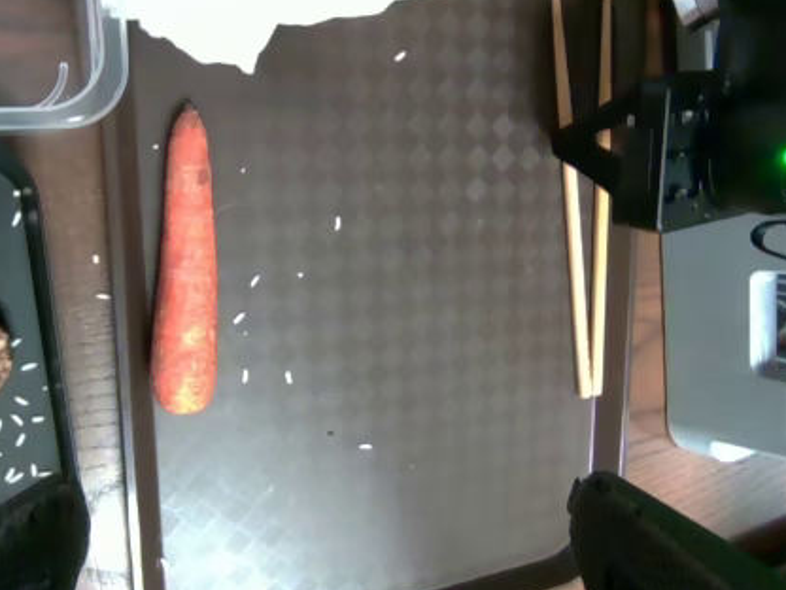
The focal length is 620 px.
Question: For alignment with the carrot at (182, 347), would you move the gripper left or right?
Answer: left

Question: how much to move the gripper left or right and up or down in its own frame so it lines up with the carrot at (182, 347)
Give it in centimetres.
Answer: left 6.7 centimetres; down 7.0 centimetres

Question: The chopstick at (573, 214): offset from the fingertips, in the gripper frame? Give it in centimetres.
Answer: right 14.4 centimetres; down 5.1 centimetres; forward 28.2 centimetres

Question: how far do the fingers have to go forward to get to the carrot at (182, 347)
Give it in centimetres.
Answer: 16.1 centimetres

